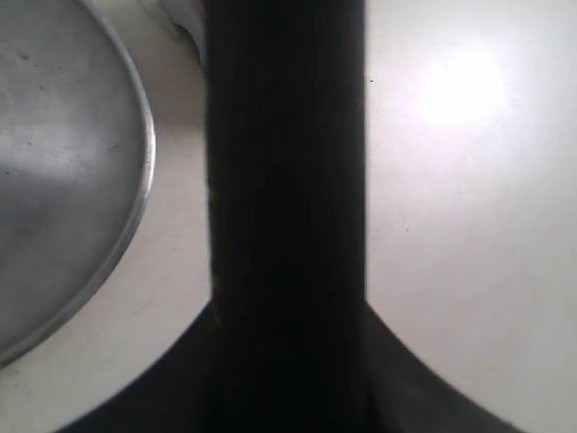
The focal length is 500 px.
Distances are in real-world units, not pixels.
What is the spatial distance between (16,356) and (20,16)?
0.475 ft

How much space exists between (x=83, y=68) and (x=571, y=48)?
0.45m

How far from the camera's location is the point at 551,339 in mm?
329

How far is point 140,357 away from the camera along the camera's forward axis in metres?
0.21

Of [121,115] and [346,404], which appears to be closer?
[346,404]

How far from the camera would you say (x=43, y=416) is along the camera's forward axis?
185 mm

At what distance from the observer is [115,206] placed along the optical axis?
20.9 centimetres

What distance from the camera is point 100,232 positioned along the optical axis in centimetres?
20.4

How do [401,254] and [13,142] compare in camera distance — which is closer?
[13,142]

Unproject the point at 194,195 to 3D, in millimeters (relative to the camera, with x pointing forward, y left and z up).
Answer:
(238, 45, 10)

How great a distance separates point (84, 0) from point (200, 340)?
19.6cm

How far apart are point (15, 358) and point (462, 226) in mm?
255

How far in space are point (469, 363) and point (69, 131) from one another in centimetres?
24.3

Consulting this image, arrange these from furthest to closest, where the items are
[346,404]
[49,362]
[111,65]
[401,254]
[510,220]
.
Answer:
[510,220], [401,254], [111,65], [49,362], [346,404]

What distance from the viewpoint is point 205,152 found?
0.24m

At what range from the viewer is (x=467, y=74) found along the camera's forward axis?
0.38m

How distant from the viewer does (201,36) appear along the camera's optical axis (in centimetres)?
24.7

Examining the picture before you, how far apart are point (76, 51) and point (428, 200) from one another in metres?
0.22

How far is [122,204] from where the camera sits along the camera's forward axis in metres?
0.21

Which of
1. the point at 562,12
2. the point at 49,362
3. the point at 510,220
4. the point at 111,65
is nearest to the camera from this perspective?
the point at 49,362

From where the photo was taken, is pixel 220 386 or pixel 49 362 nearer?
pixel 220 386

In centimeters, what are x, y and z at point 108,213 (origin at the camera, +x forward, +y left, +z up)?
(20.7, 7.5, 0.1)

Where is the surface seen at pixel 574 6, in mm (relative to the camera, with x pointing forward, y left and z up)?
(497, -289, 212)
